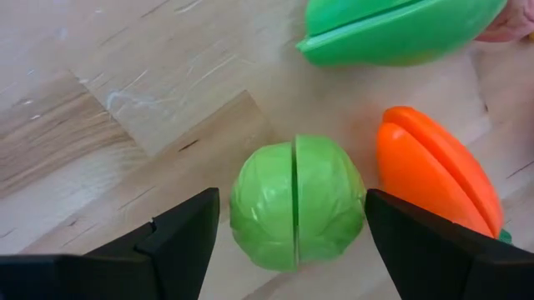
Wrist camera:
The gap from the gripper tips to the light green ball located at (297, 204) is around 0.9 inches.
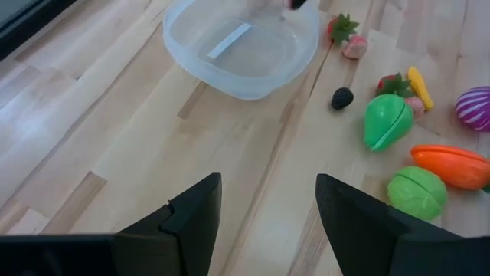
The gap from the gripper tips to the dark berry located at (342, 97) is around 8.6 inches.
